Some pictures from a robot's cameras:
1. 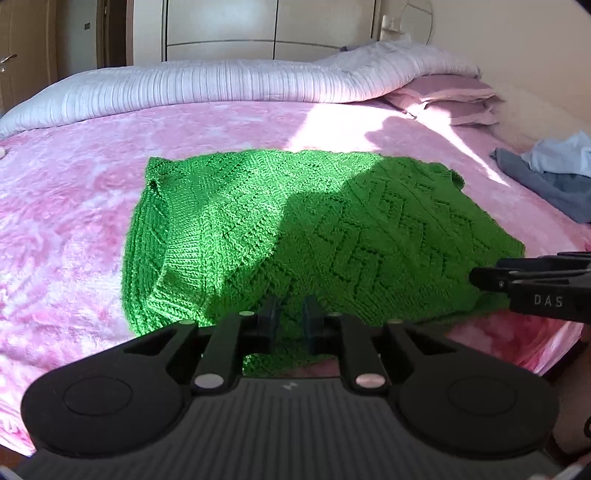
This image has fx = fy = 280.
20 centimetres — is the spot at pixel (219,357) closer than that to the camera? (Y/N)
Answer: Y
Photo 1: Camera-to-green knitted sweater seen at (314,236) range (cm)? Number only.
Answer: 20.6
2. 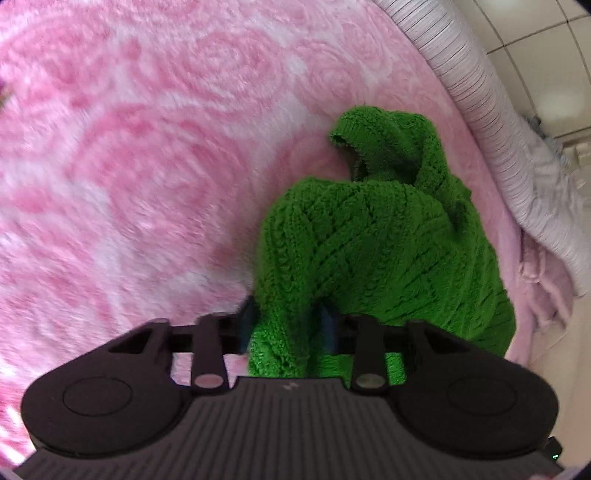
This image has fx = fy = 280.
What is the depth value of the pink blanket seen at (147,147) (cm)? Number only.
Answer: 13.5
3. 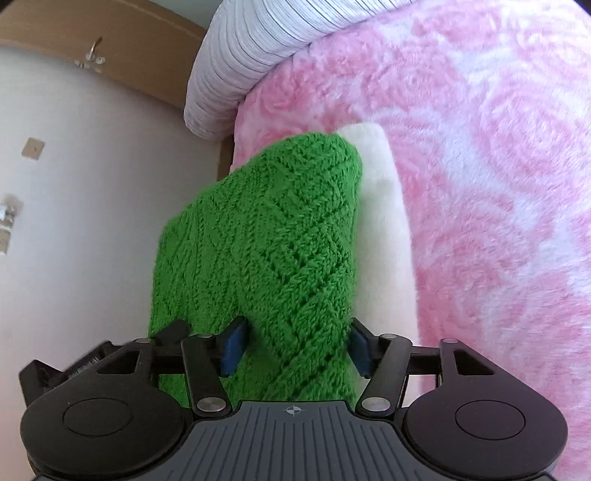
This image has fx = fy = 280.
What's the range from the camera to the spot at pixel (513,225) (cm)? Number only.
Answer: 17.5
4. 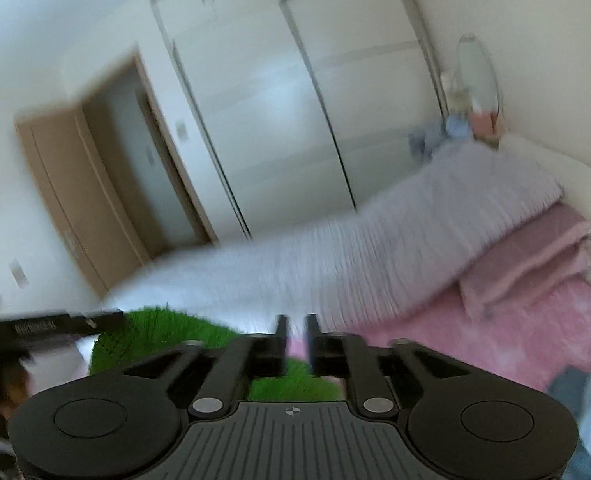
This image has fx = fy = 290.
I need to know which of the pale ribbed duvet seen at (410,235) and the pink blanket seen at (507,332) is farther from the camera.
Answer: pale ribbed duvet
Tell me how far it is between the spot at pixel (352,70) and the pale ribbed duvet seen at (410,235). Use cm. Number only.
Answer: 127.3
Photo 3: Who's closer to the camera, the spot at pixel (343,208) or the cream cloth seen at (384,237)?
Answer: spot at pixel (343,208)
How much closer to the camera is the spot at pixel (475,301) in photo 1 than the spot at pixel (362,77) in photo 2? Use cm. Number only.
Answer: 11.0
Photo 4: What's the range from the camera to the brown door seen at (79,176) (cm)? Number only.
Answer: 163.5
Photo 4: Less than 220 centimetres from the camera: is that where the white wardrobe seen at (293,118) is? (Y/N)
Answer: Y
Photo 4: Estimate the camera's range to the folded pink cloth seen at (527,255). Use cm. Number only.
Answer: 52.0
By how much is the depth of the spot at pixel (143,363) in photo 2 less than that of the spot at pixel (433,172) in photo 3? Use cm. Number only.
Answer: 17.0
